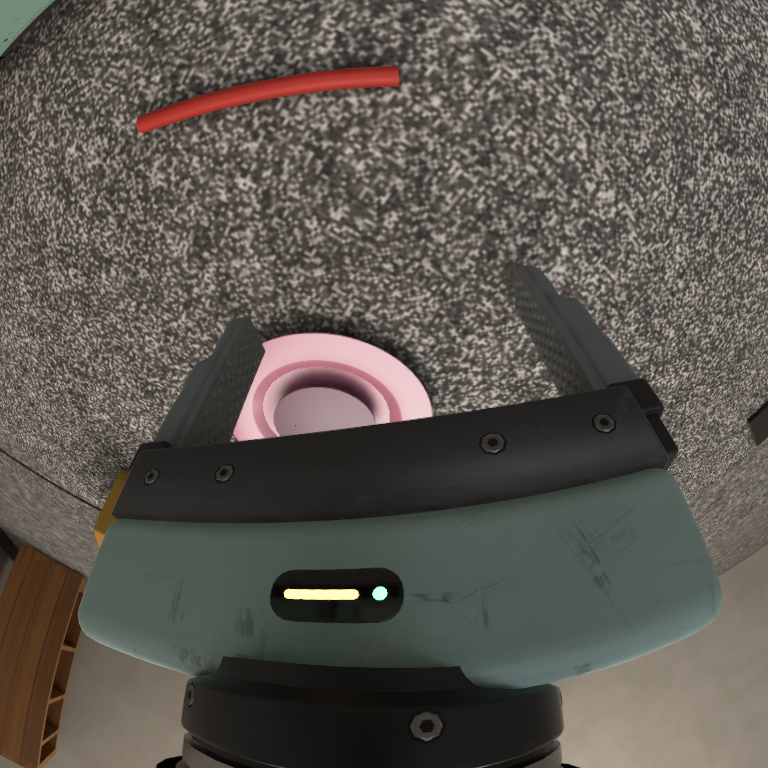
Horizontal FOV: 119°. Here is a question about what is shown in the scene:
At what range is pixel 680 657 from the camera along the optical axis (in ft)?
5.058

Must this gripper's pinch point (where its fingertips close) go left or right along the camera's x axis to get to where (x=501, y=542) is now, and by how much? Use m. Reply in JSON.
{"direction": "right", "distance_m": 0.017}

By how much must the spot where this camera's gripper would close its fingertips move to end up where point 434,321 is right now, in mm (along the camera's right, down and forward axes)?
(60, -42, 274)

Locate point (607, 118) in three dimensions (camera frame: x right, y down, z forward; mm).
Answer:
(224, -266, 257)

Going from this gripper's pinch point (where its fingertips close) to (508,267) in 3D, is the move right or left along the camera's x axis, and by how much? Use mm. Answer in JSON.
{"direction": "right", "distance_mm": 134}

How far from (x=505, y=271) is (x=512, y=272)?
1.7cm

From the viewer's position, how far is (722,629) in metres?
1.388

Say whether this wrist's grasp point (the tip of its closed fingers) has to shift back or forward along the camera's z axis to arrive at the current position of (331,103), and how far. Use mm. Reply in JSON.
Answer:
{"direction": "forward", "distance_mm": 119}

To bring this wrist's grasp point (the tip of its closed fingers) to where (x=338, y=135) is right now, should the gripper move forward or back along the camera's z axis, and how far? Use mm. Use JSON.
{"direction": "forward", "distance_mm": 140}

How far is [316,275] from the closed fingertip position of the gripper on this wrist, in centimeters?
26.3

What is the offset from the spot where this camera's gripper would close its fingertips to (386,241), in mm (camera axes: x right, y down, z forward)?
(4, -115, 212)

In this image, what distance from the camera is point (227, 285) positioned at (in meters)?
0.392

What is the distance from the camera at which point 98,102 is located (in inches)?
9.11

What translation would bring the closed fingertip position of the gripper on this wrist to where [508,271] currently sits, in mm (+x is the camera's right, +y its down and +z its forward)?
(133, -88, 215)

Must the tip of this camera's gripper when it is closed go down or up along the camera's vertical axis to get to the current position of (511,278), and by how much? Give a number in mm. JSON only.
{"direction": "up", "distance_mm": 77}

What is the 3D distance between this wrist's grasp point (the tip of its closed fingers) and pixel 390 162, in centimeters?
23.9

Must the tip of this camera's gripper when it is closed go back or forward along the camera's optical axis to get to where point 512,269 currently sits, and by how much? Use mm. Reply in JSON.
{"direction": "forward", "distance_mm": 210}

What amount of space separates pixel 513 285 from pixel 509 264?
3.5 centimetres

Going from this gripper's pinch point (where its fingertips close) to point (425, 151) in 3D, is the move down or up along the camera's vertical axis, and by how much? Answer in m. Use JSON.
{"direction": "up", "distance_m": 0.187}
